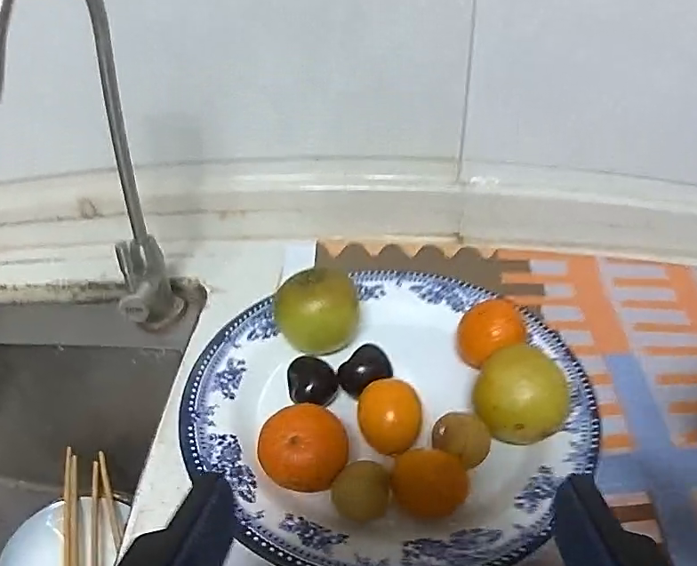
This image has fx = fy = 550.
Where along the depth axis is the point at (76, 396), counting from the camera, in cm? 38.2
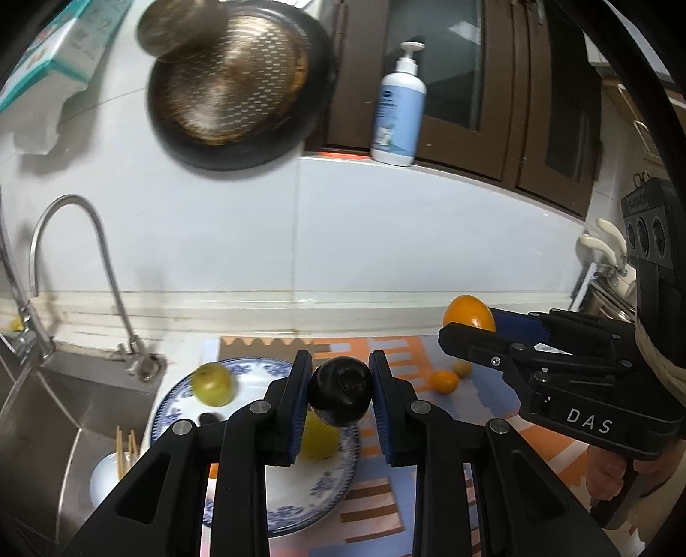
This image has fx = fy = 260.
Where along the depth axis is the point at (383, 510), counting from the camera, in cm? 17.6
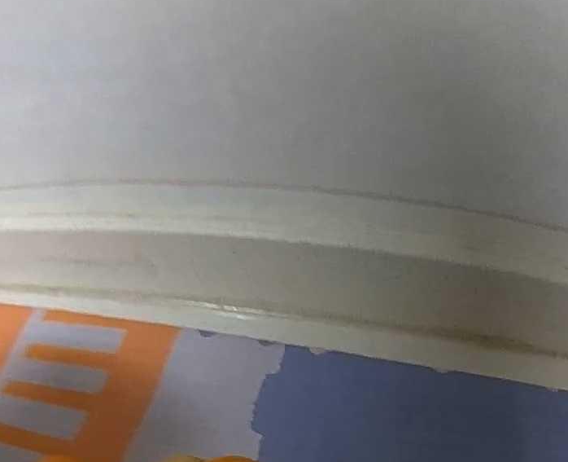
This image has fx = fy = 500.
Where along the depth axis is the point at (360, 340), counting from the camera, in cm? 23.4
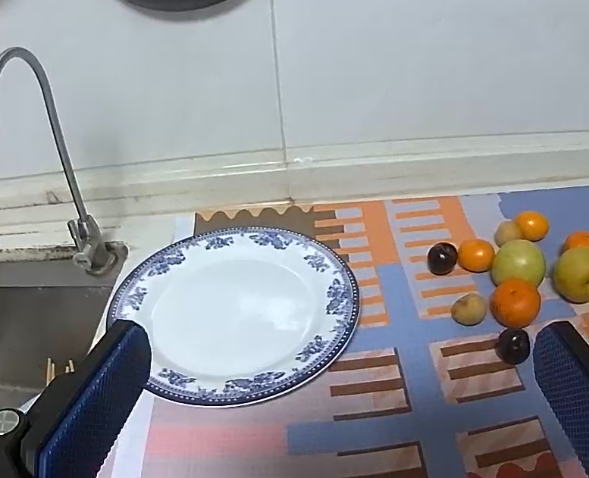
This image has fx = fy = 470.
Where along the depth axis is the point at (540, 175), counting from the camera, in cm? 53.3
